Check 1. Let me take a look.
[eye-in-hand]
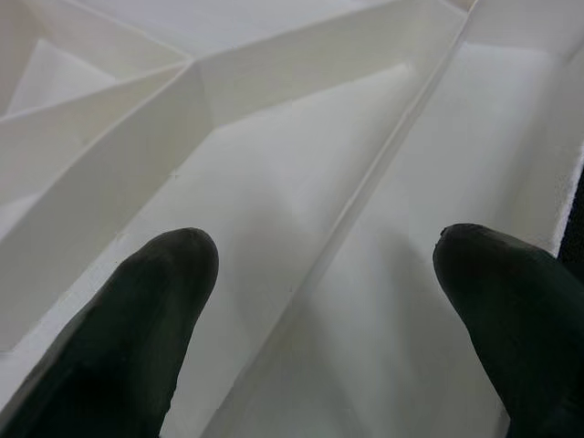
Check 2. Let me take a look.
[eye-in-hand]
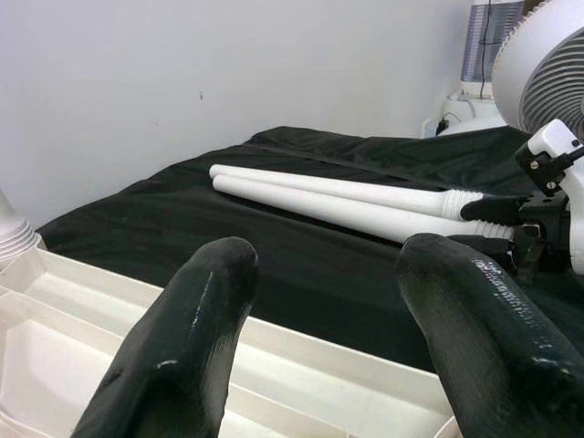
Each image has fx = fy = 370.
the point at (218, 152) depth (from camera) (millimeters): 598
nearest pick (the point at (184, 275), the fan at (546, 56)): point at (184, 275)
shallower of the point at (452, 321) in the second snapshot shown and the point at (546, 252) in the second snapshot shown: point at (452, 321) in the second snapshot shown
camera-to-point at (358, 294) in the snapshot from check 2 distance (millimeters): 300
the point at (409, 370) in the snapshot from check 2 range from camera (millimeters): 211
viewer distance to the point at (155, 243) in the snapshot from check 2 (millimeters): 388
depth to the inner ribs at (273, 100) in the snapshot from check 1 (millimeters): 186
